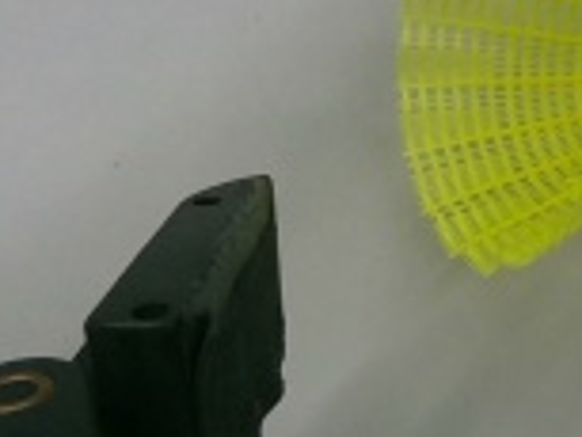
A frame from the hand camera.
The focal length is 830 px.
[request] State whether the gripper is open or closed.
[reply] Only one dark finger is clearly visible and nothing is against its tip, so it can't be told for sure whether the gripper is open or closed.
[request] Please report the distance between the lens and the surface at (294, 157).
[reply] 17.7 centimetres.
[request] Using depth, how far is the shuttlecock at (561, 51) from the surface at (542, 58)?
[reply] 0.3 centimetres.
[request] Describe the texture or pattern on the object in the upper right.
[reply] It has a mesh pattern of fine ribs crossed by curved bands, with small gaps between them.
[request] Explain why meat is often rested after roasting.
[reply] Resting lets the juices settle back through the meat, so fewer run out when it is carved.
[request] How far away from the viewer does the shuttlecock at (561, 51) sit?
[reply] 13.1 centimetres.
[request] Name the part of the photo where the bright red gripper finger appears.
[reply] The finger is black, not red; it's at the lower left.
